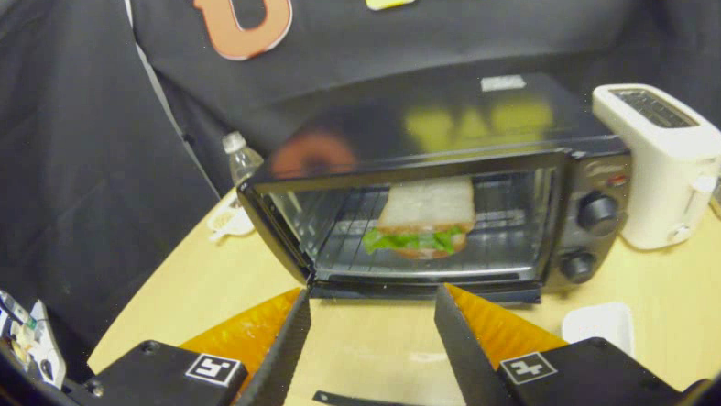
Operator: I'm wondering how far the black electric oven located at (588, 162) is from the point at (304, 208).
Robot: 28.2 centimetres
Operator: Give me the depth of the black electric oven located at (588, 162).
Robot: 14.6 centimetres
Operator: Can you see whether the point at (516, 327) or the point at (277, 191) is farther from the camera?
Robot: The point at (277, 191)
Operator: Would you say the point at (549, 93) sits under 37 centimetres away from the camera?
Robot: Yes
